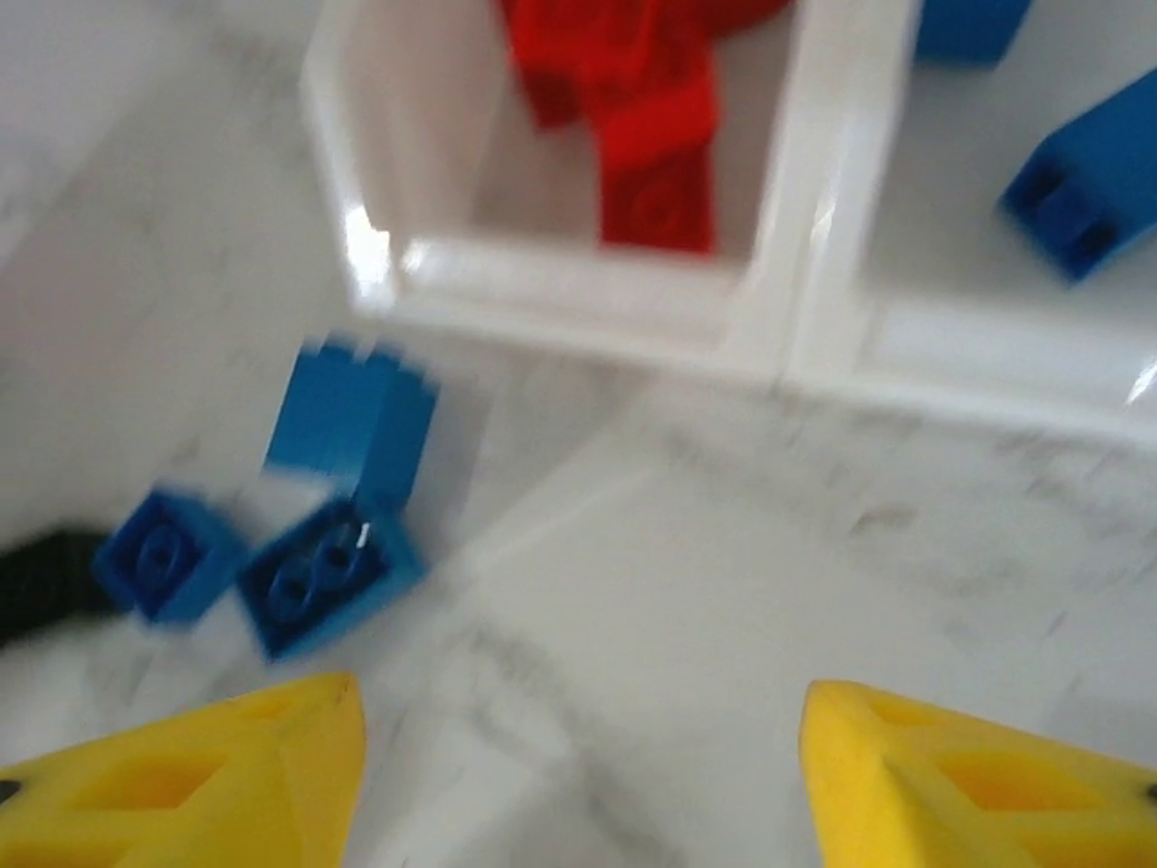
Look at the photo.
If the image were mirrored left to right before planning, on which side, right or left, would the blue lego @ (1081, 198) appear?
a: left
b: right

a

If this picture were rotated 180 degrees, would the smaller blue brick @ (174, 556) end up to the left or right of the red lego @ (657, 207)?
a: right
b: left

a

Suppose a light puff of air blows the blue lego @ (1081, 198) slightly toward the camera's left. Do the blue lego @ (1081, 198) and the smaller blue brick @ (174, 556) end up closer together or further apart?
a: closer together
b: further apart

a

